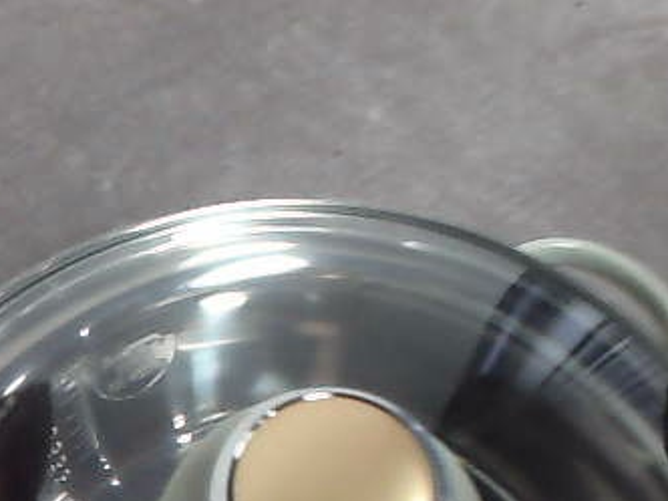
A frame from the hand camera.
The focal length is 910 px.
**Question:** Which is closer to where the photo was taken from, the knob at x=330, y=493 or the spot at x=119, y=111?
**Answer:** The knob at x=330, y=493.

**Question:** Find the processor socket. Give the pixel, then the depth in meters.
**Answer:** No processor socket in view.

